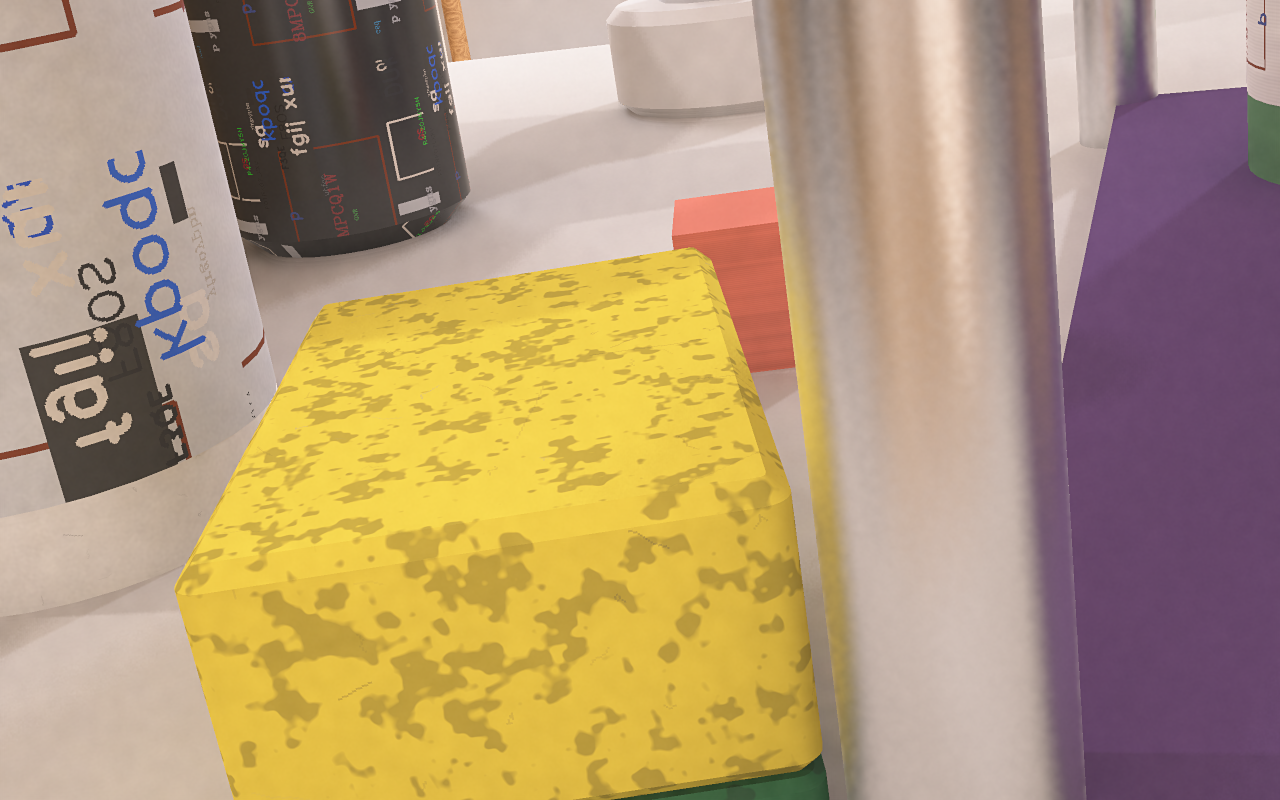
[INFO] closest to lens, the spot at (339, 154) or the sponge at pixel (512, 555): sponge at pixel (512, 555)
[INFO] the spot at (220, 695) depth (from camera) (centimeters): 14
[INFO] closer: the spot at (1242, 344) or the spot at (711, 438): spot at (711, 438)
[INFO] closer to camera (the spot at (476, 437) vs the spot at (107, 705)): spot at (476, 437)
[INFO] distance from camera to the spot at (214, 795) (centimeters): 17
[INFO] distance between the sponge at pixel (512, 555) and the spot at (1242, 344) (centimeters): 13
